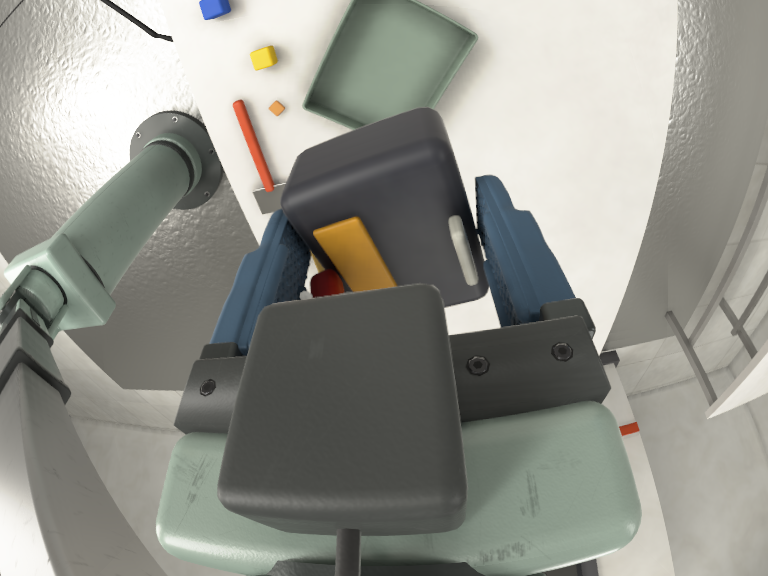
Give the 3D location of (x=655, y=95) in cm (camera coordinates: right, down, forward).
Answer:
(49.6, -35.2, 46.3)

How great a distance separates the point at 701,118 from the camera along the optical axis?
3.575 ft

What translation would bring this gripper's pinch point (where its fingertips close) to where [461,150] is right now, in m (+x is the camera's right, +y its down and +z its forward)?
(0.131, -0.204, 0.424)

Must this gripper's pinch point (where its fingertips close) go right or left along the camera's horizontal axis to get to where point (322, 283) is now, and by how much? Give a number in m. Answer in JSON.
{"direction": "left", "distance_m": 0.027}

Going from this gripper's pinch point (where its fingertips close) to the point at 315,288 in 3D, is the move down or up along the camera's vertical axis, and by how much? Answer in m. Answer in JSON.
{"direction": "down", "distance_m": 0.031}

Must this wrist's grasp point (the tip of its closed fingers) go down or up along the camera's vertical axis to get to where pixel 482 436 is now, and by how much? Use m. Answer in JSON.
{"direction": "down", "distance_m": 0.057}

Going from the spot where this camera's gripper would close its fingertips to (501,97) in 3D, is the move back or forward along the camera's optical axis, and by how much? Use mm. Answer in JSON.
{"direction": "forward", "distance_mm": 354}

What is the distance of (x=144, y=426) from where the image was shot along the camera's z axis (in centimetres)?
359.1

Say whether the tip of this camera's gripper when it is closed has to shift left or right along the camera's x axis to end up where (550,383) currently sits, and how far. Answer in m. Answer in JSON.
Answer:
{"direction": "right", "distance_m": 0.030}

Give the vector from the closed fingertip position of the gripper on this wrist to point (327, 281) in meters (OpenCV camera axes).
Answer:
(-0.025, 0.028, -0.007)

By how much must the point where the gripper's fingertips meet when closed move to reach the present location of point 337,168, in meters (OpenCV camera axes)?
(-0.018, -0.012, -0.029)

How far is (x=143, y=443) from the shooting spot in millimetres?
3456

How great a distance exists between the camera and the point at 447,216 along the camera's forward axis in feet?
0.44

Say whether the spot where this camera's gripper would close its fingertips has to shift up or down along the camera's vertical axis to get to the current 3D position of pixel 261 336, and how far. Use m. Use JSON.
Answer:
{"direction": "down", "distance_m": 0.039}

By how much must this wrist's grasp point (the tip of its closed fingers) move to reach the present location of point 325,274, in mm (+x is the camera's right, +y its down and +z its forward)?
(-26, 25, -3)

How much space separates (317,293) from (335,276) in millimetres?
12

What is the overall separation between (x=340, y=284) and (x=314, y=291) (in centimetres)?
1.2

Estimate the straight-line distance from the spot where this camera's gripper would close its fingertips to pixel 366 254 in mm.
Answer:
22

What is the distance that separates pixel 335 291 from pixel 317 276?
0.01 meters

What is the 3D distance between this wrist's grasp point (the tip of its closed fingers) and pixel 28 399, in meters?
0.28
